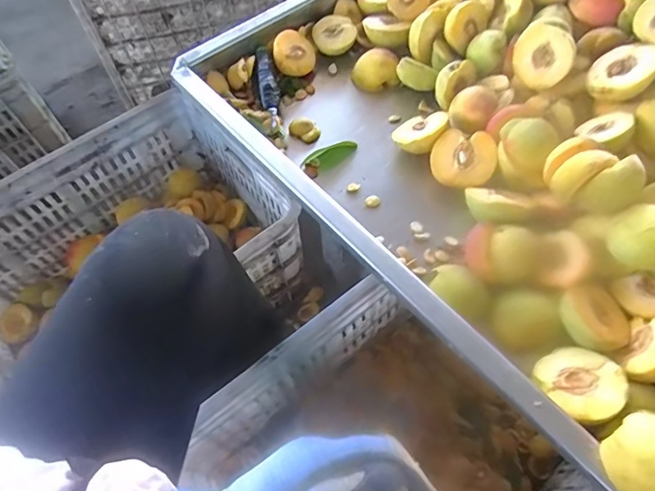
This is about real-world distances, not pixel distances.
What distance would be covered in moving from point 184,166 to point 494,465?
76.2cm

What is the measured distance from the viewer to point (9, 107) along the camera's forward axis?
0.87 m

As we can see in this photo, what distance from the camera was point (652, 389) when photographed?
37.4 centimetres

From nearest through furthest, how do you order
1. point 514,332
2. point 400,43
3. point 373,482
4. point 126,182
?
point 373,482, point 514,332, point 400,43, point 126,182

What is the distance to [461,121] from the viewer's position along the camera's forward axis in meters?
0.52

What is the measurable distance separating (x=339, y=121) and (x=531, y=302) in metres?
0.31

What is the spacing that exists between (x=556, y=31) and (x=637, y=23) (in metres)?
0.09

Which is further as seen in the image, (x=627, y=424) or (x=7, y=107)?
(x=7, y=107)

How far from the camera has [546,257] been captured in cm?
40.9

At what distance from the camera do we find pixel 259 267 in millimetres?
713

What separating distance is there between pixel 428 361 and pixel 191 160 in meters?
0.60

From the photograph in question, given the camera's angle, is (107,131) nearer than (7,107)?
Yes

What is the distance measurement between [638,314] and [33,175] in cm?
82.9

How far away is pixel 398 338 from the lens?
2.597ft

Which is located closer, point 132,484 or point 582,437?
point 132,484

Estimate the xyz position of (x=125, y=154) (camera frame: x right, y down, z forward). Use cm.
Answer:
(-35.8, -16.1, 81.1)

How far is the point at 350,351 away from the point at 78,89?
106.6 centimetres

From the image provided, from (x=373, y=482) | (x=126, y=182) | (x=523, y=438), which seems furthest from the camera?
(x=126, y=182)

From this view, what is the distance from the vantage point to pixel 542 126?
0.46 metres

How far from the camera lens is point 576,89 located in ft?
1.64

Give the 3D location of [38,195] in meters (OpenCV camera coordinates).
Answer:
(-0.476, -0.082, 0.754)

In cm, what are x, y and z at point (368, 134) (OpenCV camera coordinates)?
(5.0, -13.6, 55.9)

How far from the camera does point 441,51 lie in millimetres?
571
